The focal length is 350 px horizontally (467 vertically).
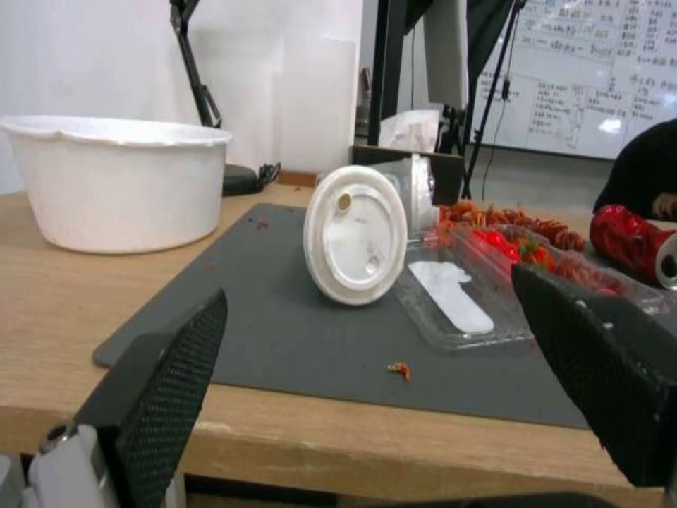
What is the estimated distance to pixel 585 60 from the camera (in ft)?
7.39

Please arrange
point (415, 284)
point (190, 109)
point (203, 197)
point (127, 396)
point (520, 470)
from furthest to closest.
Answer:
point (190, 109) > point (203, 197) > point (415, 284) > point (520, 470) > point (127, 396)

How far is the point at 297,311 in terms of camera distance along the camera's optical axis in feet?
0.94

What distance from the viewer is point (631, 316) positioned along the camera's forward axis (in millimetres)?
82

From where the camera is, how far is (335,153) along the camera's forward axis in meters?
0.75

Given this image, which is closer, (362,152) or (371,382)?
(371,382)

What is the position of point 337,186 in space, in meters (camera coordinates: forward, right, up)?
(0.283, 0.000, 0.043)

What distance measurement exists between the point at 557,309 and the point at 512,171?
2.85 m

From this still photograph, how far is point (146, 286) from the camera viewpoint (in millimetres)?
305

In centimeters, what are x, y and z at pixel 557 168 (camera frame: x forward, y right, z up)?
(256.9, 166.5, 49.8)

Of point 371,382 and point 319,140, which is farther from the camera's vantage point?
point 319,140

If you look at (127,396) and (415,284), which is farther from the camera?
(415,284)

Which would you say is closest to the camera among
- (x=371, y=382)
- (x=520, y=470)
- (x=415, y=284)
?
(x=520, y=470)

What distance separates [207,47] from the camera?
2.457 feet

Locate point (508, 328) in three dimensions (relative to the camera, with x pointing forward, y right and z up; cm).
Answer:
(27.8, 14.0, -4.4)

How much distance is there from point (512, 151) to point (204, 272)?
258.3 cm

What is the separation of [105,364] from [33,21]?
855mm

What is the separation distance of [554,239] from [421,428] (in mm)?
398

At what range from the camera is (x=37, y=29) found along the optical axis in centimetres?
74.5

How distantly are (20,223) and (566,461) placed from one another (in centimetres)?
56.0

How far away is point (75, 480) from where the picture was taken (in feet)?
0.19

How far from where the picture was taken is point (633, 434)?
7.2 cm

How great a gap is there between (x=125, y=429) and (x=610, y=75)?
3.03m
